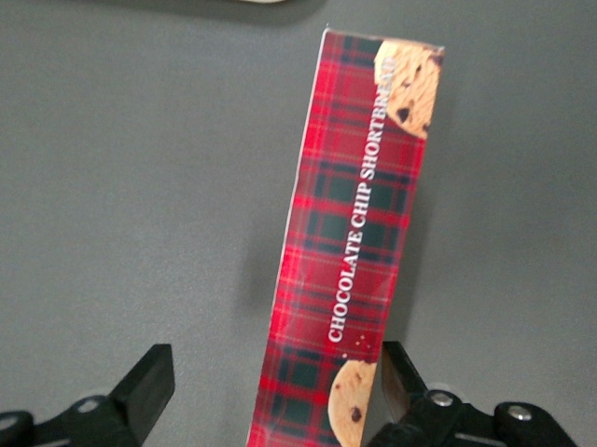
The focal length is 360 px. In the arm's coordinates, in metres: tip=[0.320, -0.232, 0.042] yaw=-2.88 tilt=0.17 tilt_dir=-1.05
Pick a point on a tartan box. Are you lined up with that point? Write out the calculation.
Tartan box: pixel (354, 243)
Where the gripper would land: (274, 344)
Offset right in the picture ≈ 0.031 m
Offset up in the picture ≈ 0.048 m
Picture right, in the arm's axes = (cos(yaw), sin(yaw)) = (cos(-2.88), sin(-2.88)) = (-0.966, -0.259)
Picture up, in the arm's axes = (-sin(yaw), cos(yaw)) = (0.259, -0.966)
Move = offset right × picture right + offset up × picture up = 0.031 × (-0.966, -0.259) + 0.048 × (0.259, -0.966) = (-0.018, -0.054) m
Goal = tip + move = (0.320, -0.232) + (-0.018, -0.054) = (0.302, -0.286) m
Distance to move = √((-0.018)² + (-0.054)²) = 0.057 m
Lined up (within 0.02 m)? 0.057 ≥ 0.02, so no
